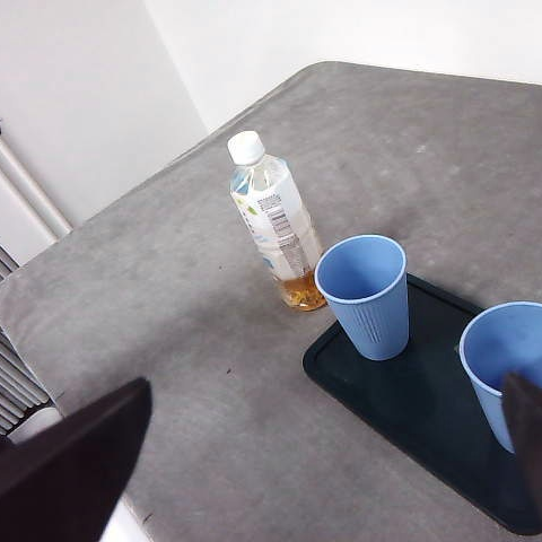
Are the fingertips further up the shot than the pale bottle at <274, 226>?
No
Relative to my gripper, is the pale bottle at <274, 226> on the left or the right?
Left
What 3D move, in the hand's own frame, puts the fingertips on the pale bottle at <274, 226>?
4.9 cm to the left / 6.5 cm down / 36.4 cm forward
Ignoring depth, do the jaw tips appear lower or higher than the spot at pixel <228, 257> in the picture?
Lower
